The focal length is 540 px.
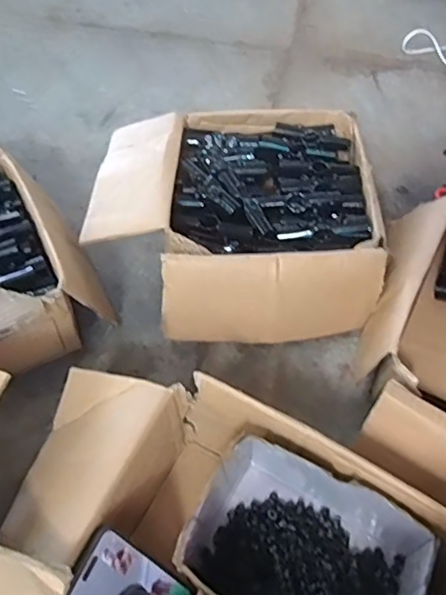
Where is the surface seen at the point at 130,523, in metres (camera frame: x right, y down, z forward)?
(-0.095, 0.230, 0.605)

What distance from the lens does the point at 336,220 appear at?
2.578 ft

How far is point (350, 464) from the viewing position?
0.571 m

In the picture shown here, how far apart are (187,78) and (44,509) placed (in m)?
0.964

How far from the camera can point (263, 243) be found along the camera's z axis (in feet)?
2.482

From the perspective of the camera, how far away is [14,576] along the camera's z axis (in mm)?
482

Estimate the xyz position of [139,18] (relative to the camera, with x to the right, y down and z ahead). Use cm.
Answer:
(-22.8, -75.9, 138.7)

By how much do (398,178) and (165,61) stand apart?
636 mm

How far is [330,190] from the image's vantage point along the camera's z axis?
0.829 metres

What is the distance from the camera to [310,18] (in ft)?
4.481

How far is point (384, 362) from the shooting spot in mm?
692

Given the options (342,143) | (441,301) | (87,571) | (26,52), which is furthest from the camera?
(26,52)

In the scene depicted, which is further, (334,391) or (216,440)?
(334,391)

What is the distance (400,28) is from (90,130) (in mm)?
897

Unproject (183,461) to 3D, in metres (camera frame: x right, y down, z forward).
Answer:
(-0.047, 0.193, 0.688)

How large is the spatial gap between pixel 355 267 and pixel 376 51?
81.7 centimetres

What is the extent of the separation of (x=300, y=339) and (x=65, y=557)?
40.7 cm

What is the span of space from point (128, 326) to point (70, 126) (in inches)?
20.26

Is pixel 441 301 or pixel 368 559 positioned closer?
pixel 368 559

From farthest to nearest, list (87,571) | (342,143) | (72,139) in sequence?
(72,139)
(342,143)
(87,571)

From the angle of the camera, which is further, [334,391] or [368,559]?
[334,391]

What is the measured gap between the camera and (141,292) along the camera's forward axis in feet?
2.775

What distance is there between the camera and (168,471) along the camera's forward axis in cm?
66.4
